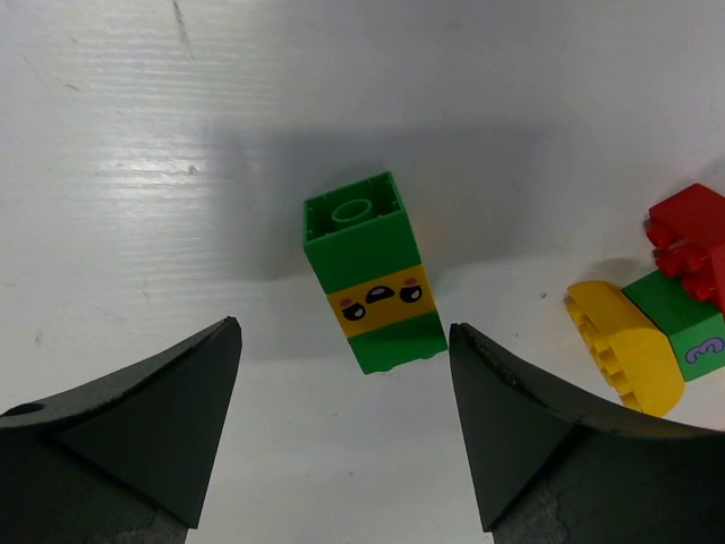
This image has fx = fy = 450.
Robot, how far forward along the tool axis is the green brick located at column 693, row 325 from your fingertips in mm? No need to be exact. 8 mm.
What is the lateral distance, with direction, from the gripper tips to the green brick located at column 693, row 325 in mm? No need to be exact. Right 128 mm.
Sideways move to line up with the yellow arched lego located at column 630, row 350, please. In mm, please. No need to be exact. Right 107 mm.
